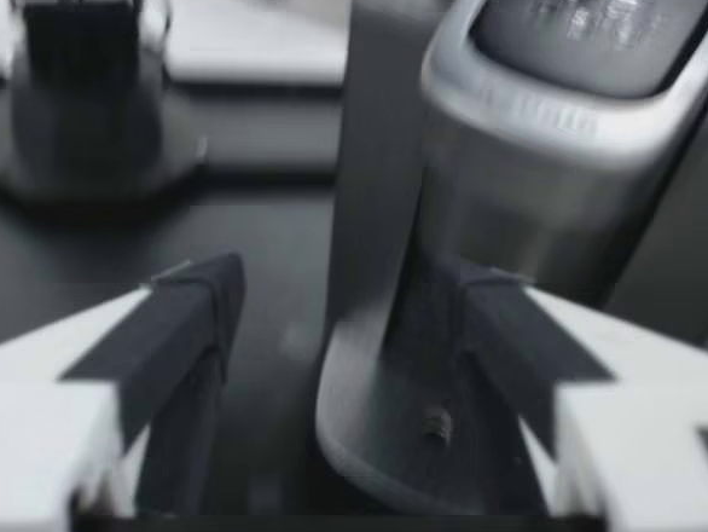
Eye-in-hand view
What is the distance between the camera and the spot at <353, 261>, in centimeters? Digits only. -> 48.7
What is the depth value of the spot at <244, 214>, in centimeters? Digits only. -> 67.3
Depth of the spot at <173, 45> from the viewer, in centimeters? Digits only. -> 88.4
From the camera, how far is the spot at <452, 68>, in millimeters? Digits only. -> 308
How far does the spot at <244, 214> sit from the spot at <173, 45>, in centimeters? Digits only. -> 31.8
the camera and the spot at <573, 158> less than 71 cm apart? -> yes
